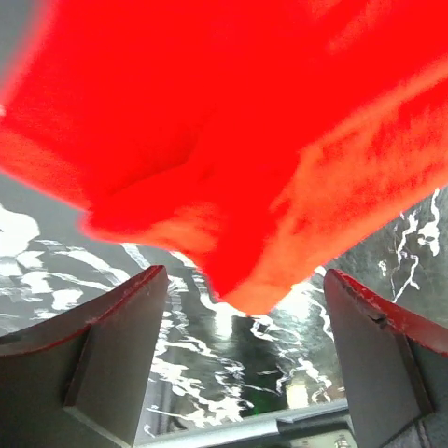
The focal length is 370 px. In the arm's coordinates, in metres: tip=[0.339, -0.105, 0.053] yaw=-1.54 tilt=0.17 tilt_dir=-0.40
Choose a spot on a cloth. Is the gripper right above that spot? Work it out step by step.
Cloth: pixel (246, 137)
Spot straight below the gripper: (240, 221)
Error right in the picture ≈ 0.002 m
Error up in the picture ≈ 0.041 m
Picture right, in the arm's axes = (cos(yaw), sin(yaw)) = (cos(-1.54), sin(-1.54)) = (0.031, -1.000)
Picture up, in the arm's axes = (-sin(yaw), cos(yaw)) = (1.000, 0.031)
Move = error right × picture right + error up × picture up = 0.002 × (0.031, -1.000) + 0.041 × (1.000, 0.031) = (0.041, -0.001) m
Goal = tip + move = (0.339, -0.105) + (0.041, -0.001) = (0.380, -0.106) m
Distance to move = √(0.041² + (-0.001)²) = 0.041 m
Lined up (within 0.02 m)? 0.041 ≥ 0.02, so no
